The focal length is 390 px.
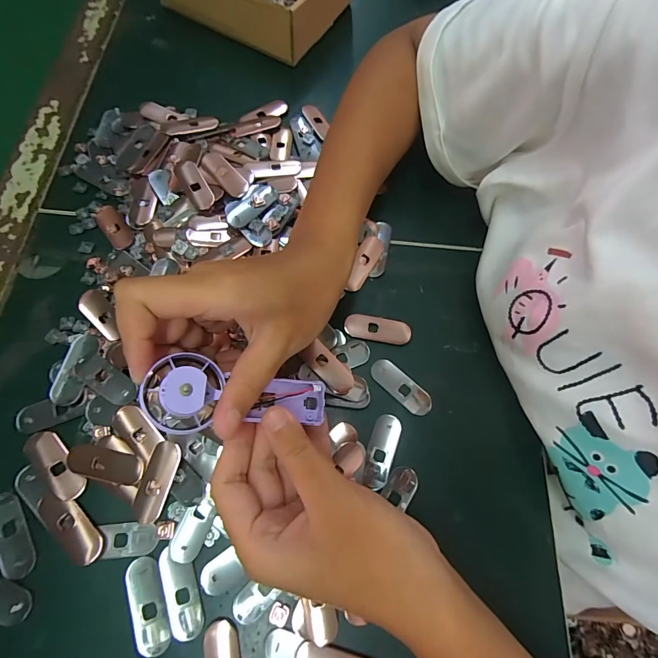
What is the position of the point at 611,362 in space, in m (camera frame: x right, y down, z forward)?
(0.153, 0.018, 0.209)

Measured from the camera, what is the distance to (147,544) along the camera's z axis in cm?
23.4

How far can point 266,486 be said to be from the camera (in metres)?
0.205

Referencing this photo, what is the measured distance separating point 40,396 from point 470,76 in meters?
0.363

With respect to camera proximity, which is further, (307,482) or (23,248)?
(23,248)

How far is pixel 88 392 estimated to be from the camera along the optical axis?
0.862ft

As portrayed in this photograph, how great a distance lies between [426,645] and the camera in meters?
0.167

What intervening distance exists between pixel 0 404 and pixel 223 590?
0.192 m

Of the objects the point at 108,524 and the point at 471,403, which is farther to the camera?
the point at 471,403

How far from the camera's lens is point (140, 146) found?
33.5cm

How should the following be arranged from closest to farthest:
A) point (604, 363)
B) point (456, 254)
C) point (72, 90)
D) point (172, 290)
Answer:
point (172, 290), point (604, 363), point (456, 254), point (72, 90)

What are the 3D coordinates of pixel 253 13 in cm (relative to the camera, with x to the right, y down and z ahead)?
(-7.2, -29.9, 36.6)

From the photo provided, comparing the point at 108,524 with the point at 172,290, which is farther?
the point at 108,524

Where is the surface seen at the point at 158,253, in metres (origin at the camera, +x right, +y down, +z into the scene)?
(-0.134, -0.059, 0.303)

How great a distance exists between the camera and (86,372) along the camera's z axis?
0.264 metres

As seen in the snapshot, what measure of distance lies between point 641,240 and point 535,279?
6.4 centimetres

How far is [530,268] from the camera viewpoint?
0.247 m

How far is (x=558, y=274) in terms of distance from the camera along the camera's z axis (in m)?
0.225

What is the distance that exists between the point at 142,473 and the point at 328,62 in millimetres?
445

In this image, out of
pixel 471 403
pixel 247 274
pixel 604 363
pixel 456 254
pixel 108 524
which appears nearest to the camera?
pixel 247 274

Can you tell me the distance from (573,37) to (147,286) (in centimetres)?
23.8

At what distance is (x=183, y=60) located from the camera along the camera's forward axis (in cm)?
39.6

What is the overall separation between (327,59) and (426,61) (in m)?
0.191
